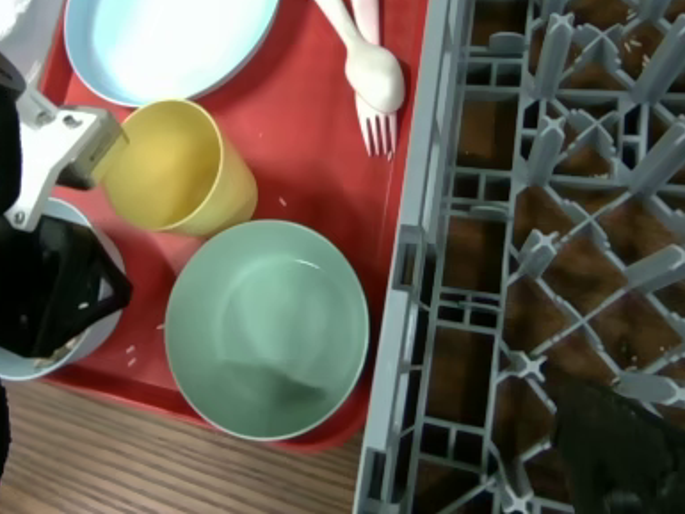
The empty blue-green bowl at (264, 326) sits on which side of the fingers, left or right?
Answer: left
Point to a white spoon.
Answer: (344, 20)
